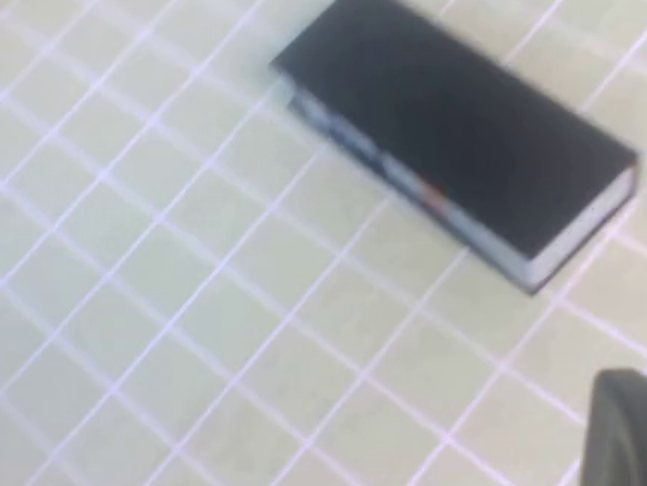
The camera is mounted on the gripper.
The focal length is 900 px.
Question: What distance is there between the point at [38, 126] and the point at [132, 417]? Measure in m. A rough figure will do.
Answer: Roughly 0.21 m.

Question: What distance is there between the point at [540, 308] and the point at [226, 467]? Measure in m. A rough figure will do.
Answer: Roughly 0.16 m.

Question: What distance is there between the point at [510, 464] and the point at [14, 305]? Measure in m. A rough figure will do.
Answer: Roughly 0.28 m.

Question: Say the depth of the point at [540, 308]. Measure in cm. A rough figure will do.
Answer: Roughly 42 cm.

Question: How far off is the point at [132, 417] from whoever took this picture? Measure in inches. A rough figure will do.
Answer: Close to 17 in.

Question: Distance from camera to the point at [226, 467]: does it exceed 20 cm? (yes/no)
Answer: Yes

